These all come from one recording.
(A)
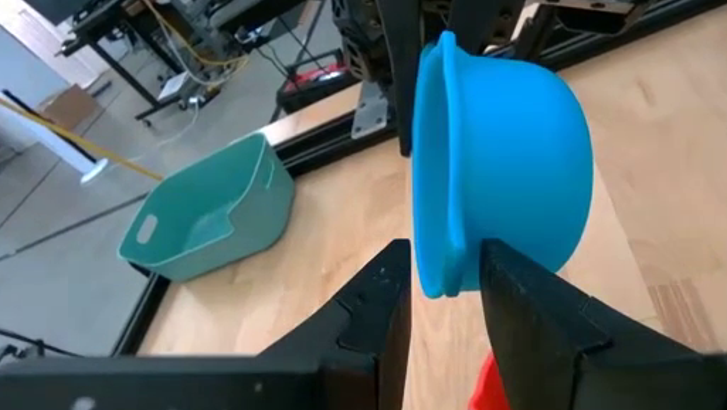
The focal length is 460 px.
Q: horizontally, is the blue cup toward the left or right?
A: Right.
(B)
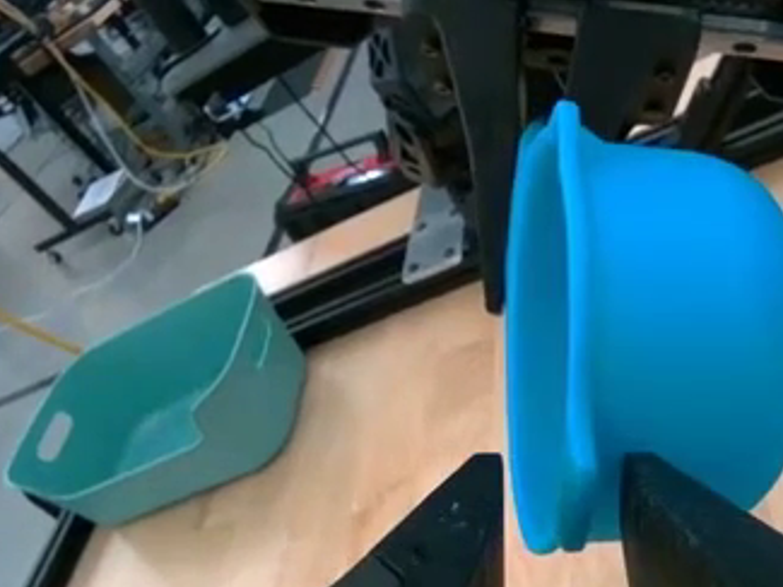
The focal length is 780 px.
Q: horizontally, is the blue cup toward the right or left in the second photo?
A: Right.
